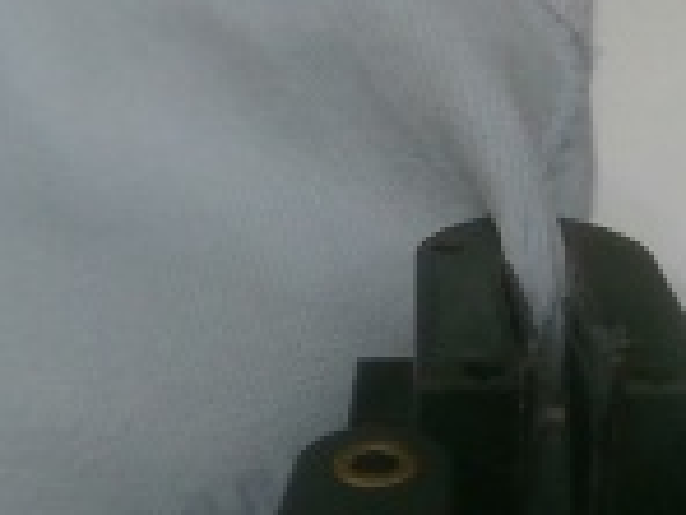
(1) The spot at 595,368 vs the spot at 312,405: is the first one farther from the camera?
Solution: no
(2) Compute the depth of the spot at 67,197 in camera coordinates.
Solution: ~6.1 in
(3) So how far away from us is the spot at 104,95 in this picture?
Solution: ~6.5 in
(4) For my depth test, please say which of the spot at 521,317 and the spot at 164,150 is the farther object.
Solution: the spot at 164,150
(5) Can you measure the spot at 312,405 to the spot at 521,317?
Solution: ~1.8 in
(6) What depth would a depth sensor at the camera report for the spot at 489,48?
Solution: ~5.7 in
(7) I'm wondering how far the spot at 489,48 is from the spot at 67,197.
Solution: ~2.6 in
